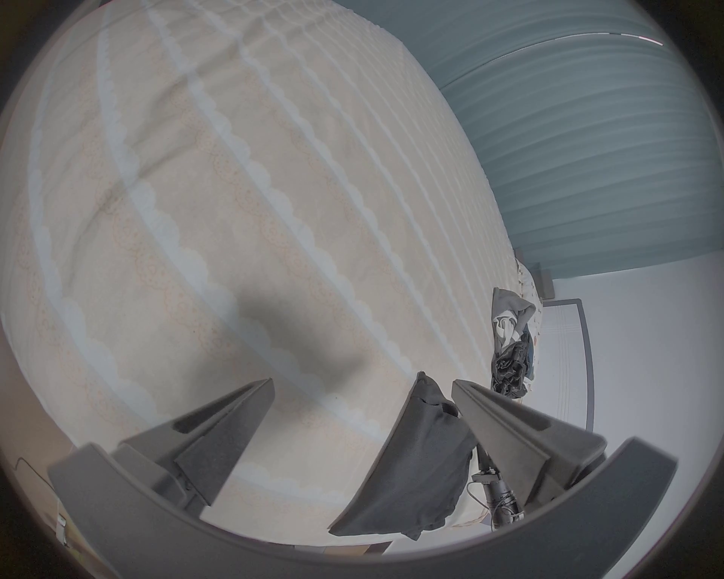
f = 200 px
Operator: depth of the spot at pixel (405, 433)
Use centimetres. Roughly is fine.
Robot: Approximately 18 cm.
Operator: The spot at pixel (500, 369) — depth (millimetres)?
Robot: Maybe 441 mm.
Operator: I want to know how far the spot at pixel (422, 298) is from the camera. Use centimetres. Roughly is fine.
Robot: About 24 cm.
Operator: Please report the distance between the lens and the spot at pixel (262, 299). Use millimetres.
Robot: 120 mm, roughly.
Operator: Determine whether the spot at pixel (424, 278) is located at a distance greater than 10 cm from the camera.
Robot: yes
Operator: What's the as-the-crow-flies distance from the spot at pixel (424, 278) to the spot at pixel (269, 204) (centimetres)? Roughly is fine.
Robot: Looks like 20 cm.
